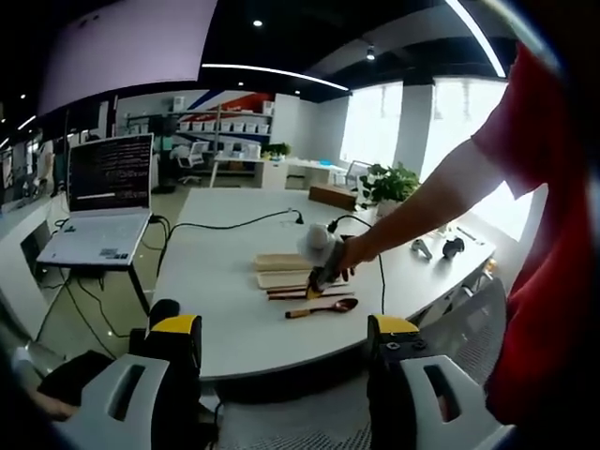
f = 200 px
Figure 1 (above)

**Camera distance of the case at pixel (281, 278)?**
roughly 53 cm

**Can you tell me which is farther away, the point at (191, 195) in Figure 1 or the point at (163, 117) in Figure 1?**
the point at (163, 117) in Figure 1

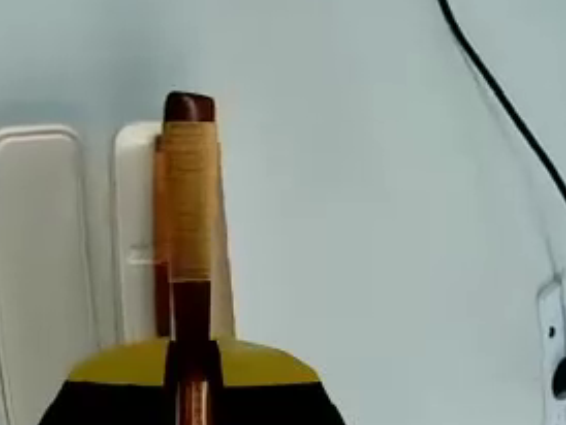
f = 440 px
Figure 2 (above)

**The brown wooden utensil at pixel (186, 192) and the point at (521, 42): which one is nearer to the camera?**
the brown wooden utensil at pixel (186, 192)

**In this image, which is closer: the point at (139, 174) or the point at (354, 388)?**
the point at (139, 174)

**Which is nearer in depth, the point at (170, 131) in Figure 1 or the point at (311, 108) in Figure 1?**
the point at (170, 131) in Figure 1

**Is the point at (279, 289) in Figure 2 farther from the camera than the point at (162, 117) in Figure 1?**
no

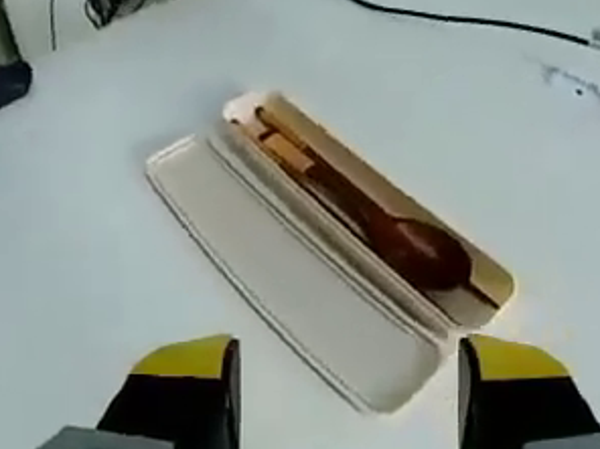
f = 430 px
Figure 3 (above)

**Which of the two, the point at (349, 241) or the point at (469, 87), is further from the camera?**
the point at (469, 87)

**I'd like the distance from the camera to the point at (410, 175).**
roughly 32 cm

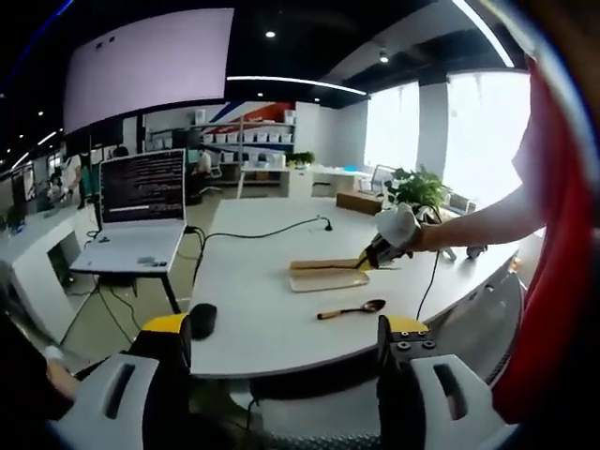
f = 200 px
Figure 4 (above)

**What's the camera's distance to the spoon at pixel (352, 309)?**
roughly 46 cm

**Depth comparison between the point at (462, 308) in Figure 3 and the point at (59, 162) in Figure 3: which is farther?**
the point at (59, 162) in Figure 3

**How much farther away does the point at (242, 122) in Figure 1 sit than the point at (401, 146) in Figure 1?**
roughly 240 cm

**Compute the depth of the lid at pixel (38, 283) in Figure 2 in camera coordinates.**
roughly 18 cm

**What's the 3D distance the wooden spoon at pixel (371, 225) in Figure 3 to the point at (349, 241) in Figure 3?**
roughly 2 cm

